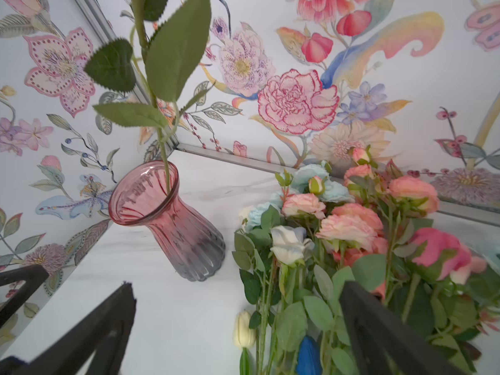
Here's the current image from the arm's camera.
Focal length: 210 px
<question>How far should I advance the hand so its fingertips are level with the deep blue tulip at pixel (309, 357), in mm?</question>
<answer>81 mm more.</answer>
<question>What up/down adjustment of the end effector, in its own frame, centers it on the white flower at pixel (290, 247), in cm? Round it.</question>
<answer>You'd move 12 cm down.</answer>
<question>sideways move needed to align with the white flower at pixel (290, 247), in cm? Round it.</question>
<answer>Approximately 7 cm to the right.</answer>
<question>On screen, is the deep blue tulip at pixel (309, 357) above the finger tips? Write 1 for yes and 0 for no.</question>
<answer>0.</answer>
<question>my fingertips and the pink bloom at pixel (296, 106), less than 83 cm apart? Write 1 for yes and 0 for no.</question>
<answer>1</answer>
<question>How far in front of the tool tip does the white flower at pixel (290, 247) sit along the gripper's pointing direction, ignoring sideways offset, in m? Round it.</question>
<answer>Approximately 0.16 m.</answer>
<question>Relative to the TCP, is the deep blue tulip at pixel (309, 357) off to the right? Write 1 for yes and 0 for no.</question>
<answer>1</answer>
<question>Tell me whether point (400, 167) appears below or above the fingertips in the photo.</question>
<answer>Point (400, 167) appears above the fingertips in the photo.</answer>
